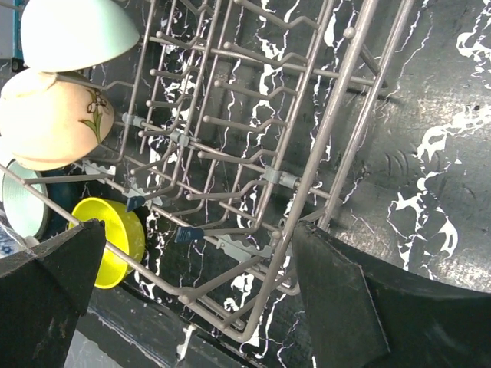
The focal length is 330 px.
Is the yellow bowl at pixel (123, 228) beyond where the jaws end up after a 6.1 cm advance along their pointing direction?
Yes
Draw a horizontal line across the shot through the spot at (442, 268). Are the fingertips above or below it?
The fingertips appear above the spot at (442, 268) in the shot.
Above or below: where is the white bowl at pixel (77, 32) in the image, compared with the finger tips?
In the image, the white bowl at pixel (77, 32) is above the finger tips.
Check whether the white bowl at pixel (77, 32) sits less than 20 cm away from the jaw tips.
No
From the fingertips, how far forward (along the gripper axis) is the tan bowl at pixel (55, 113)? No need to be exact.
The tan bowl at pixel (55, 113) is 17 cm ahead.
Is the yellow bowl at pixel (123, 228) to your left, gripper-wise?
Yes
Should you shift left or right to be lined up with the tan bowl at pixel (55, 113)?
I'm going with left.
